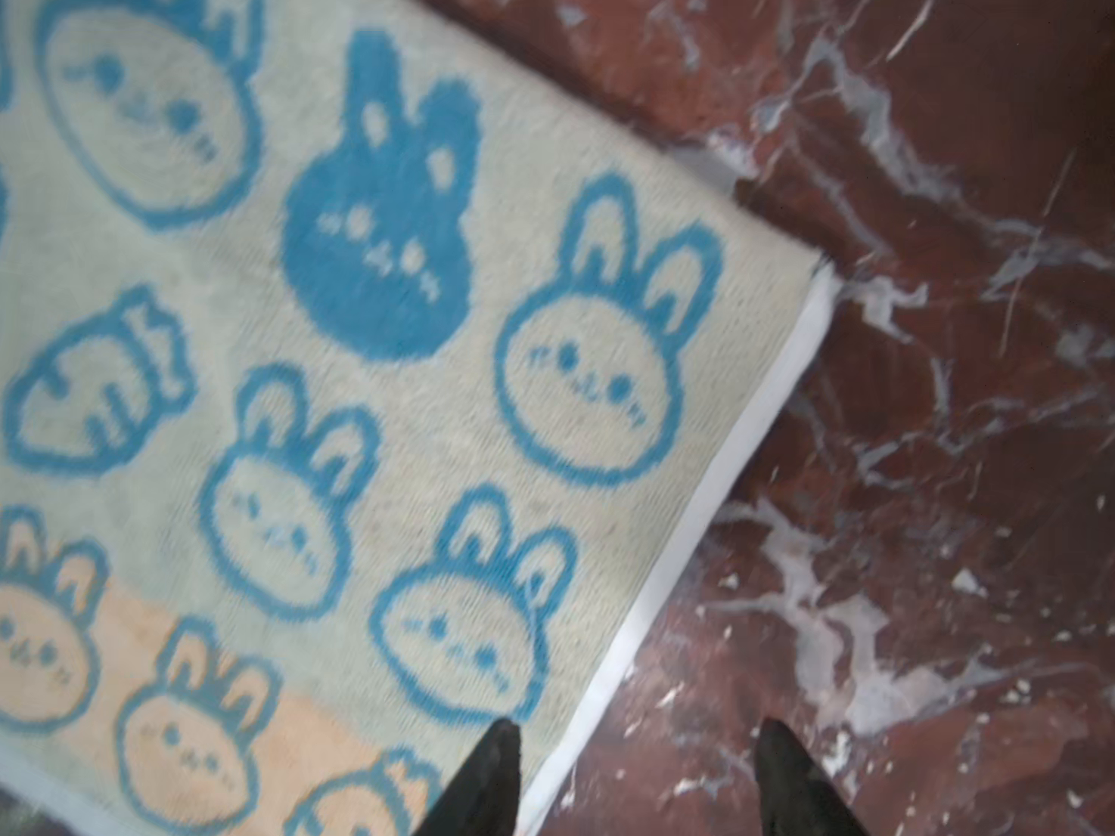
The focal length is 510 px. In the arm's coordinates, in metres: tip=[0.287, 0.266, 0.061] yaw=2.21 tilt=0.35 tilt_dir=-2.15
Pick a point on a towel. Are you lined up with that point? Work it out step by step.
Towel: at (365, 355)
Going straight down, the gripper lands at: (646, 628)
Error right in the image ≈ -0.074 m
Error up in the image ≈ 0.068 m
Image right, in the arm's axes = (cos(yaw), sin(yaw)) = (cos(2.21), sin(2.21)) = (-0.597, 0.803)
Image up, in the arm's axes = (-sin(yaw), cos(yaw)) = (-0.803, -0.597)
Move = error right · image right + error up · image up = -0.074 · (-0.597, 0.803) + 0.068 · (-0.803, -0.597) = (-0.010, -0.100) m
New position = tip + move = (0.287, 0.266) + (-0.010, -0.100) = (0.277, 0.166) m
Distance to move = √((-0.010)² + (-0.100)²) = 0.100 m
Lined up (within 0.02 m)? 0.100 ≥ 0.02, so no
